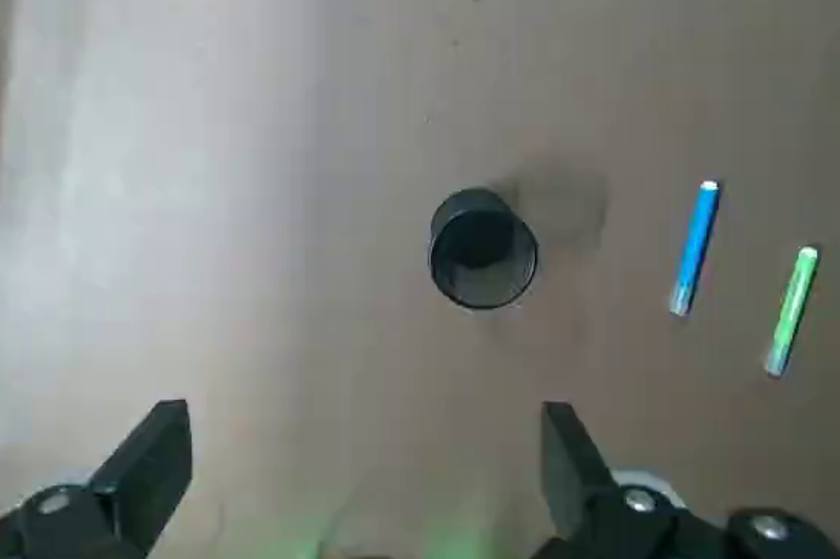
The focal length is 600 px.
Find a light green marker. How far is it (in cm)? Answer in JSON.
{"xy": [807, 259], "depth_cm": 58.1}
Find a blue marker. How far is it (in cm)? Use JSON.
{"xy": [704, 212], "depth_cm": 57.6}
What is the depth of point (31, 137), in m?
0.59
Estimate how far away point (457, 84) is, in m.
0.56
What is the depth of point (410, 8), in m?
0.55
